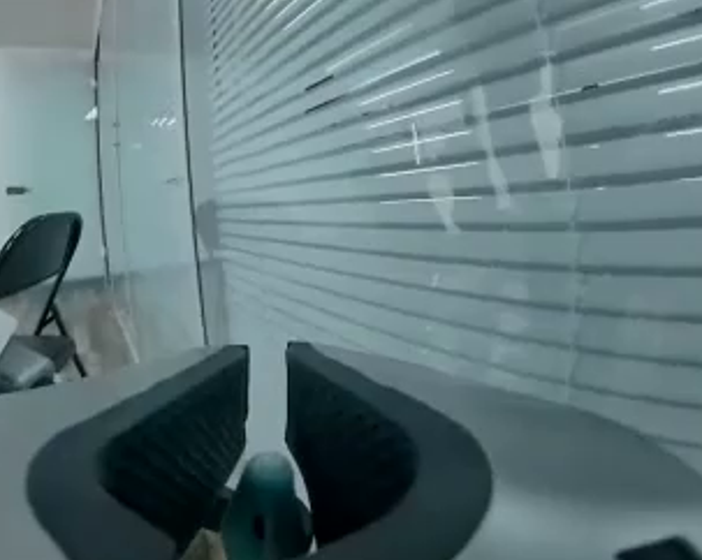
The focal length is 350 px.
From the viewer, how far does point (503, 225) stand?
0.223 metres

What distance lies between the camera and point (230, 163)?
1.634 ft

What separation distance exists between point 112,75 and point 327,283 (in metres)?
1.859

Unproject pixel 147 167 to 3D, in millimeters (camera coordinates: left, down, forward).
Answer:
(567, -293, 832)

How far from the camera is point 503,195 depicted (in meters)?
0.217

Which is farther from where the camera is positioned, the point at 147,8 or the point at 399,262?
the point at 147,8

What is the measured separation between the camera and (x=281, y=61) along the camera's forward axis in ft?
1.126

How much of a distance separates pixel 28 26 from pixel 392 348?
4451 mm

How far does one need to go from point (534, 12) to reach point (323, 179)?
234 millimetres

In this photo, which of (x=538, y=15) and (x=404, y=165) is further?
(x=404, y=165)

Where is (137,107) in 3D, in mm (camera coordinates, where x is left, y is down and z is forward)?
(653, -510, 851)

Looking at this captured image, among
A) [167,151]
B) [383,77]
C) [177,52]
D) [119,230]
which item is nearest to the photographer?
[383,77]

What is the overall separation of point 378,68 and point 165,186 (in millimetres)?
611

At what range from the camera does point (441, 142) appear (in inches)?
9.34

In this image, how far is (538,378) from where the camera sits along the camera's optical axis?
0.757 ft

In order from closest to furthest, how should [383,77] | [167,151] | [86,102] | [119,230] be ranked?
[383,77] → [167,151] → [119,230] → [86,102]

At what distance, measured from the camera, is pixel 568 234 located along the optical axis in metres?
0.196

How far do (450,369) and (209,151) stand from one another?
499mm

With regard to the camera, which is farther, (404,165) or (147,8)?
(147,8)

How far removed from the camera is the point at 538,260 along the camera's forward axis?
8.39 inches

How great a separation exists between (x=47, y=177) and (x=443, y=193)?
3.804 m

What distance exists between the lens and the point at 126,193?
1188 millimetres

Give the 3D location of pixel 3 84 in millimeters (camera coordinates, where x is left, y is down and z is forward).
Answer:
(3354, -1695, 1965)
